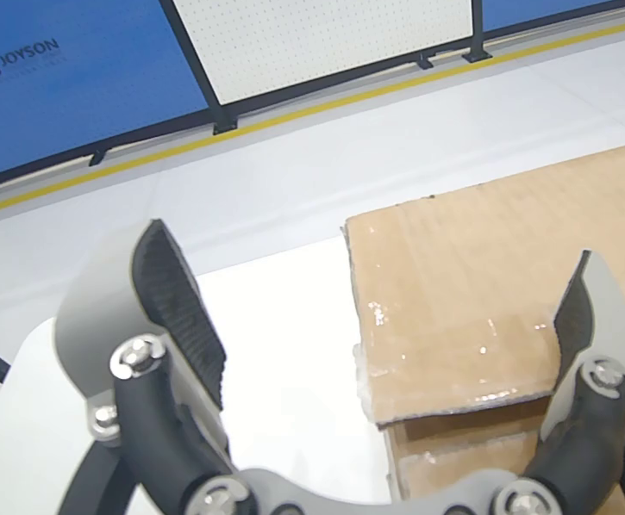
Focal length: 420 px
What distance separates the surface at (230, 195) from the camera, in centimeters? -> 180.1cm
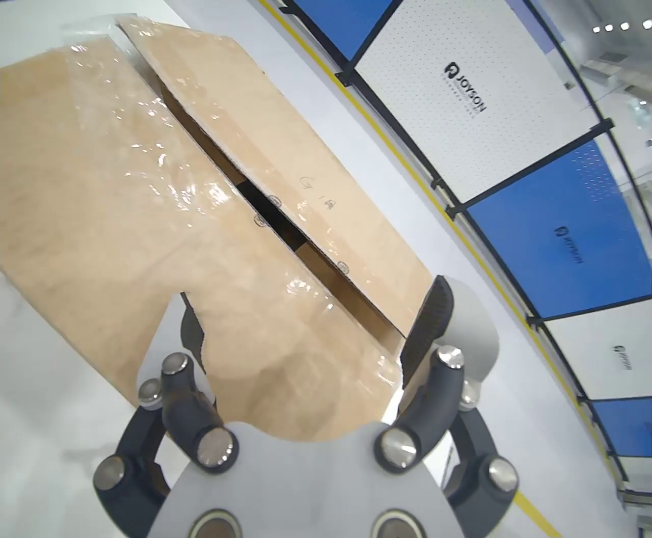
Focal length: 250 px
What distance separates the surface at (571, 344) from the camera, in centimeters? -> 234.1cm
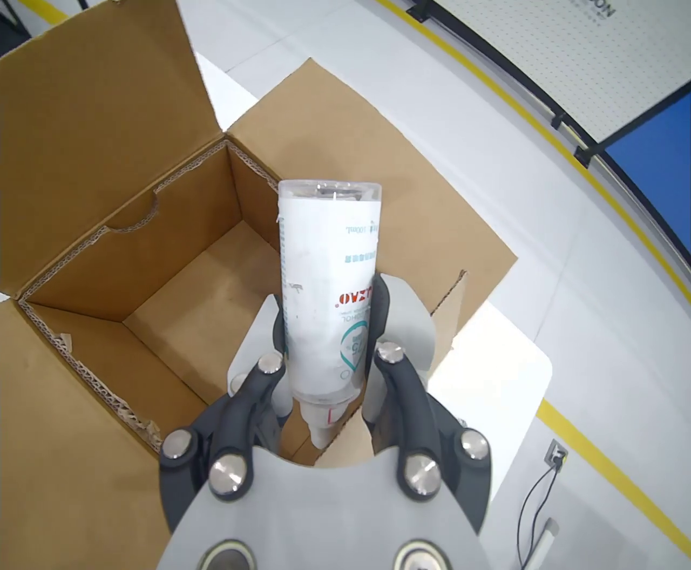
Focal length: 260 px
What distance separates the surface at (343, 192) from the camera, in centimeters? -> 9.1cm
